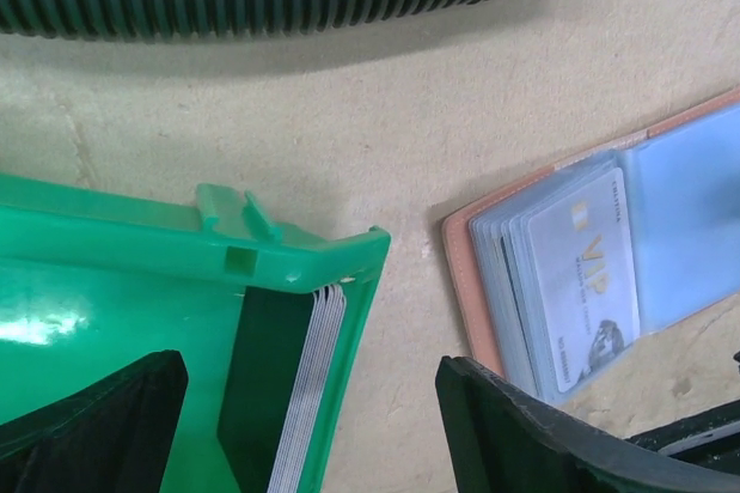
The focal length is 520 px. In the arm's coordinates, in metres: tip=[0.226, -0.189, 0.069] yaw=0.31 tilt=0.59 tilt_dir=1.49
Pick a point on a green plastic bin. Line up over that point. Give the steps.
Green plastic bin: at (4, 278)
Spot straight below the gripper: (307, 357)
Gap right in the image: about -0.095 m
Gap up in the image: about 0.015 m
Image right, in the arm's axes = (cos(yaw), sin(yaw)) = (cos(0.31), sin(0.31)) = (0.952, 0.305)
Image up, in the arm's axes = (-sin(yaw), cos(yaw)) = (-0.305, 0.952)
Move = gap right * image right + gap up * image up = -0.095 * (0.952, 0.305) + 0.015 * (-0.305, 0.952) = (-0.095, -0.015) m
Target = tip + move = (0.226, -0.189) + (-0.095, -0.015) = (0.131, -0.204) m
Length of the move = sqrt((-0.095)^2 + (-0.015)^2) = 0.096 m
Lined up before the move (within 0.02 m)? 0.096 >= 0.02, so no
